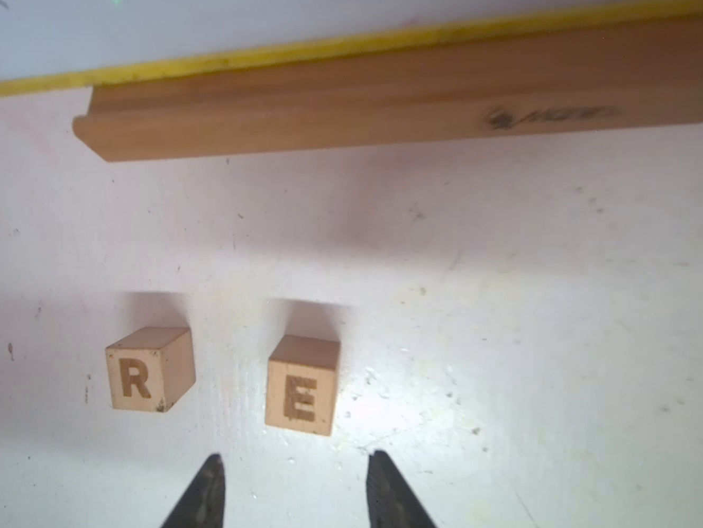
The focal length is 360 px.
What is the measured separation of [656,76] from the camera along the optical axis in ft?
0.334

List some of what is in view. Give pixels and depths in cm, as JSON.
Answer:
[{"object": "wooden stand", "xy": [414, 96], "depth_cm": 10.5}]

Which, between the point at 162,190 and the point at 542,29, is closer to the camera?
the point at 542,29

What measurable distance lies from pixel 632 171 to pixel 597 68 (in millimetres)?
74

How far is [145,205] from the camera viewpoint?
17.3 centimetres

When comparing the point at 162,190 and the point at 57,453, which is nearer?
the point at 162,190

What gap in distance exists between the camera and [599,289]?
0.166m

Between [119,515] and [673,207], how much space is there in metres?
0.320

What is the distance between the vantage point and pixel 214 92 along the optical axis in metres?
0.111

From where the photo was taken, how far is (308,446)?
0.608 ft

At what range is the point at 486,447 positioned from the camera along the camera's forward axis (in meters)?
0.179

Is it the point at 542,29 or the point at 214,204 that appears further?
the point at 214,204

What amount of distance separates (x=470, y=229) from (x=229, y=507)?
0.625 feet

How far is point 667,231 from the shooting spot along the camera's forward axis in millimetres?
161

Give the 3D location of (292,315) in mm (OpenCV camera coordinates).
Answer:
(-31, 24, 176)

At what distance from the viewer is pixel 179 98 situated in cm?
11.2

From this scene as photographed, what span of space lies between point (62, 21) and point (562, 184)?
18.8 cm

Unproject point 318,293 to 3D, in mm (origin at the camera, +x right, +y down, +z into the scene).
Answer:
(-17, 13, 174)
